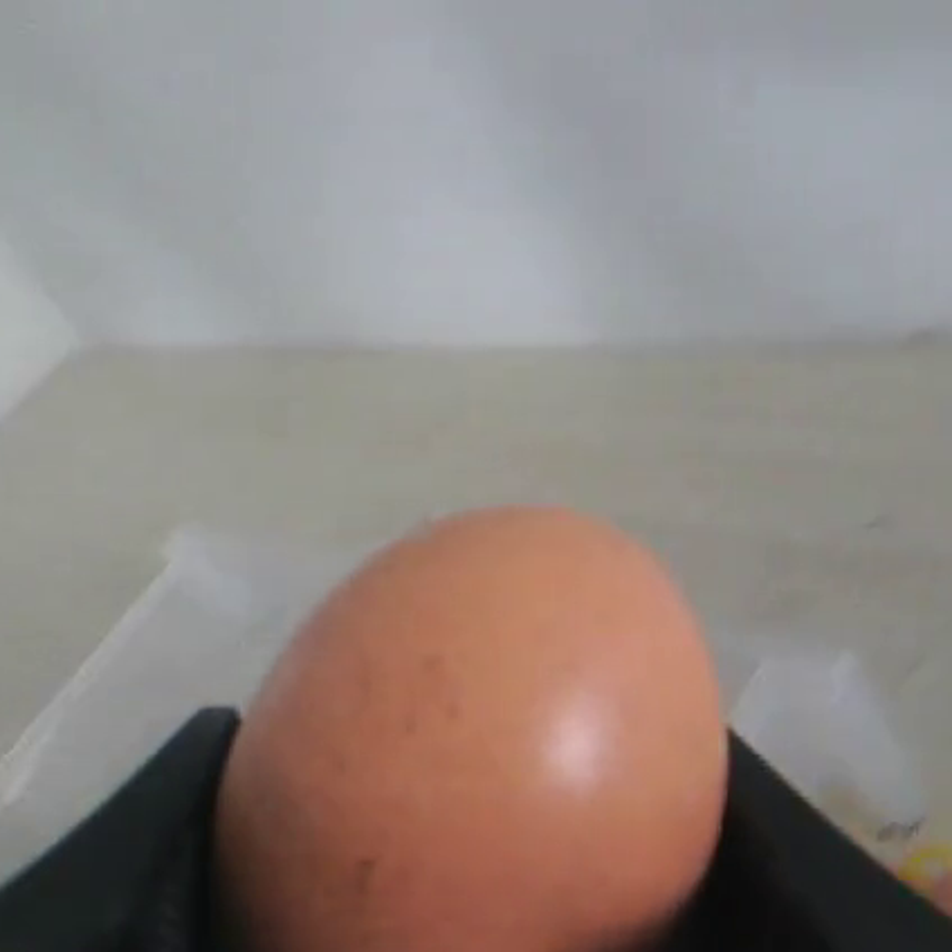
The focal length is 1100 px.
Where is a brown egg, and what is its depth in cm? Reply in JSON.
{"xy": [474, 784], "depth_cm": 8.4}
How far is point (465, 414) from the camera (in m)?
0.648
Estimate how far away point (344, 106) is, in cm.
61.8
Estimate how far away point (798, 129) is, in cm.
47.5
